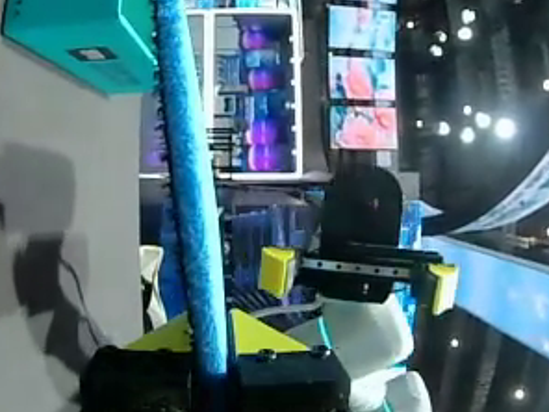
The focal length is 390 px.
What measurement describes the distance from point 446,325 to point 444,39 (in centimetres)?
474.3

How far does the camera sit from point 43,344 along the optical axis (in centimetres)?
42.7

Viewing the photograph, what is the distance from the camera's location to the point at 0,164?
0.341 metres

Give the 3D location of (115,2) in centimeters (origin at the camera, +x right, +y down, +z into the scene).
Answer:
(-14.9, -19.3, 31.7)

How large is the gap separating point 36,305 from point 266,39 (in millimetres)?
6512

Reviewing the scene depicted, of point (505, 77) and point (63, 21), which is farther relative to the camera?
point (505, 77)

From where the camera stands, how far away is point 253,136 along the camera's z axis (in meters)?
6.524

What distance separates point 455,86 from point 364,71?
64.26 inches

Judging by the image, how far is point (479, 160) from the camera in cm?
538.7

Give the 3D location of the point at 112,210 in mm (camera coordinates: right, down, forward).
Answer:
(-319, 13, 731)

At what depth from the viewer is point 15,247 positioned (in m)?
0.376

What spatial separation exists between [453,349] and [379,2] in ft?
19.844

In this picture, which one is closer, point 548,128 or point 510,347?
point 548,128

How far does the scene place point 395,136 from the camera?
6.666 m

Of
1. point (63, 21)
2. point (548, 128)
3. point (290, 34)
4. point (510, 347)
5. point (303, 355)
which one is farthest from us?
point (290, 34)

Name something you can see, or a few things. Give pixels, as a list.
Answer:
- insole (182, 153)

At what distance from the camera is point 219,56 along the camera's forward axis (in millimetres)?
6232

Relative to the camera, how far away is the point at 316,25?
6.253m
